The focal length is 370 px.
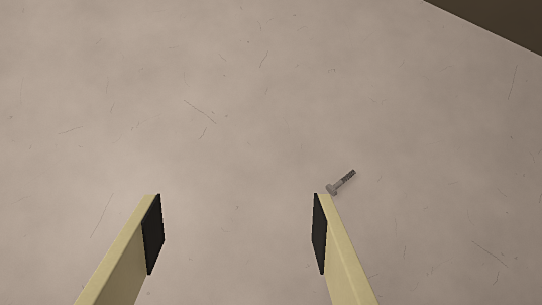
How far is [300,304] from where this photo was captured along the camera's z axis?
0.316m

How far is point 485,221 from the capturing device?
353 millimetres

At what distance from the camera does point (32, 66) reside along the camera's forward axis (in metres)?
0.338

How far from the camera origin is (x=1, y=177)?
311mm

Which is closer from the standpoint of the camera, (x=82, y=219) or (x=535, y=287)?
(x=82, y=219)

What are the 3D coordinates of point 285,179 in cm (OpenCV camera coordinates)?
(1.3, 2.5, 34.0)

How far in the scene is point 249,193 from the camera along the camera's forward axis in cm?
33.3

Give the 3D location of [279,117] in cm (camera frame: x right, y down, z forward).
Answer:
(0.7, -3.3, 35.4)

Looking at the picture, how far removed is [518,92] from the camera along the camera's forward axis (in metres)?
0.390

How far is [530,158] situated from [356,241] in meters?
0.194

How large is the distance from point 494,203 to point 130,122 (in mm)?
346

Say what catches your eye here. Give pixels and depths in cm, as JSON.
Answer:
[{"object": "bolt", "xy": [339, 183], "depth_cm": 33.7}]

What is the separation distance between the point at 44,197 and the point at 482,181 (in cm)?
39.9

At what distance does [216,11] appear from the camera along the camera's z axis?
0.372 metres

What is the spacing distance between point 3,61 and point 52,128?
82 millimetres

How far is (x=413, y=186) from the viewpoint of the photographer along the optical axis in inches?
13.89
